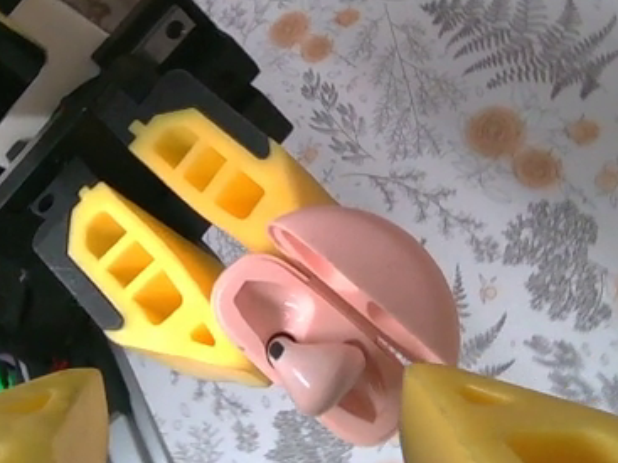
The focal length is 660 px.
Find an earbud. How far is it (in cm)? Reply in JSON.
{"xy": [320, 372], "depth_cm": 12.9}
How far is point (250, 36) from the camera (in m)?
0.623
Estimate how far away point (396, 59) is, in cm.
53.4
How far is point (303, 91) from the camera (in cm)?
56.2
